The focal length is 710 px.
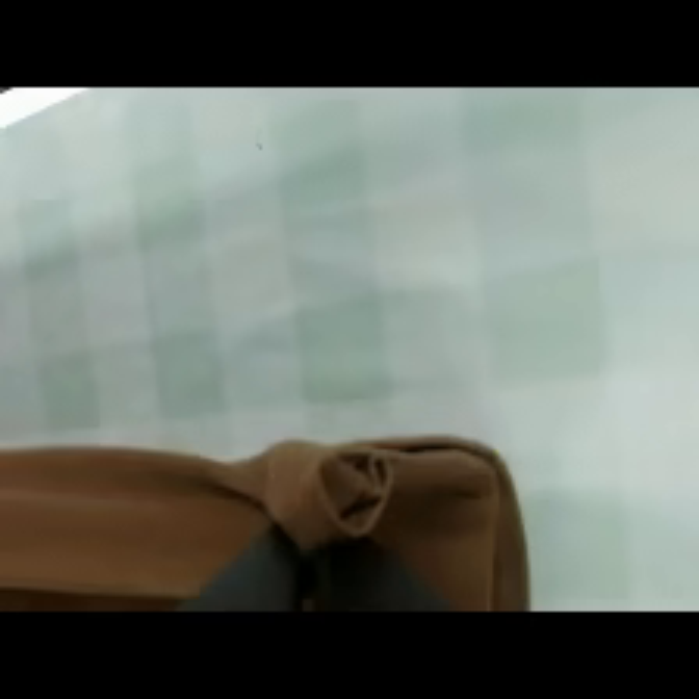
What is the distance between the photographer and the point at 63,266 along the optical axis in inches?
14.52

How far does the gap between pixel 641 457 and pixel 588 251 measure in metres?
0.07

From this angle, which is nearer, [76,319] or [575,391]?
[575,391]

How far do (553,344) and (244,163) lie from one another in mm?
151

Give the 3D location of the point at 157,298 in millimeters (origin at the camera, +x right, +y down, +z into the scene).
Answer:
(-69, -43, 340)

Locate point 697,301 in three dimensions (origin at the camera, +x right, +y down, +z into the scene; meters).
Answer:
(0.126, -0.028, 0.230)

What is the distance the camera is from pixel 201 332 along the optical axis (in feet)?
1.08

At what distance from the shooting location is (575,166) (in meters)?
0.24

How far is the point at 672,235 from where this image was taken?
0.23 metres

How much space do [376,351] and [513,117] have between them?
98mm

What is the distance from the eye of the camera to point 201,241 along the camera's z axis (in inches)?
12.78

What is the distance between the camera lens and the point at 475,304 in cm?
26.4

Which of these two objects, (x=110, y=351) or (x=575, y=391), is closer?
(x=575, y=391)

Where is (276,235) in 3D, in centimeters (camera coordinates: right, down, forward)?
(-1.2, -6.5, 30.5)

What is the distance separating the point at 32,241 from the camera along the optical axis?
378 mm

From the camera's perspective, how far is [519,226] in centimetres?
25.5

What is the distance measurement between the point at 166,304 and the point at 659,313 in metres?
0.21

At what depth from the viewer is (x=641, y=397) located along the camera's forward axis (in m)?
0.24

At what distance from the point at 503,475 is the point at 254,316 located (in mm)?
126

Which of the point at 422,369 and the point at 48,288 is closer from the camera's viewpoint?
the point at 422,369

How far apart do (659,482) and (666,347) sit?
45 mm
